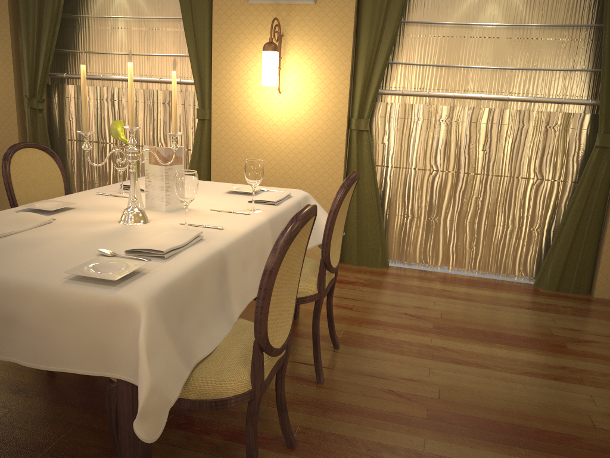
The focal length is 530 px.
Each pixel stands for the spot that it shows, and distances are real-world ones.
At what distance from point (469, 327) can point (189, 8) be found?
3071 millimetres

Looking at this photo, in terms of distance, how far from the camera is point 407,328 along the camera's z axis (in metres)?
3.05

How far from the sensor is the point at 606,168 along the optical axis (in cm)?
355

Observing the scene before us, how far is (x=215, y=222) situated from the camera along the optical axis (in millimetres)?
2126

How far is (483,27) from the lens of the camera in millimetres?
3739

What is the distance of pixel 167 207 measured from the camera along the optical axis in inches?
89.2

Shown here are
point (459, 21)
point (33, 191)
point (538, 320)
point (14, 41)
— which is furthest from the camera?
point (14, 41)

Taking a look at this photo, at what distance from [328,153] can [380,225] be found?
27.0 inches

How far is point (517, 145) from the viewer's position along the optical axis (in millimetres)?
3815

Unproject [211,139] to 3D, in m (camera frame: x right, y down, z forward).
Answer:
(-0.74, -0.71, 4.20)

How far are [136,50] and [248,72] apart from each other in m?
1.13

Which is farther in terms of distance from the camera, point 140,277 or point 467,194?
point 467,194

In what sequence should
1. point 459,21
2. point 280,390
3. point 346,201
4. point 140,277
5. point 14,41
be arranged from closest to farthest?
point 140,277 < point 280,390 < point 346,201 < point 459,21 < point 14,41

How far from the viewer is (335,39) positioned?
3788mm

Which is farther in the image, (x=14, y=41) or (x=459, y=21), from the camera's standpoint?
(x=14, y=41)

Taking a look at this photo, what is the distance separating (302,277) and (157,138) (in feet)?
8.75

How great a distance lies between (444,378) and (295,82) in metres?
2.41

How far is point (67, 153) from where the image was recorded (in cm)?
478

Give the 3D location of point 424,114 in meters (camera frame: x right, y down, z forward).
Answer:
(0.89, -0.85, 3.92)

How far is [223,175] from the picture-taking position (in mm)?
4244

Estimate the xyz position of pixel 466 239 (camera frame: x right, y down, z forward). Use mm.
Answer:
(1237, 80, 4041)

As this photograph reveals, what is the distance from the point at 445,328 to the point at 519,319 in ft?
1.78
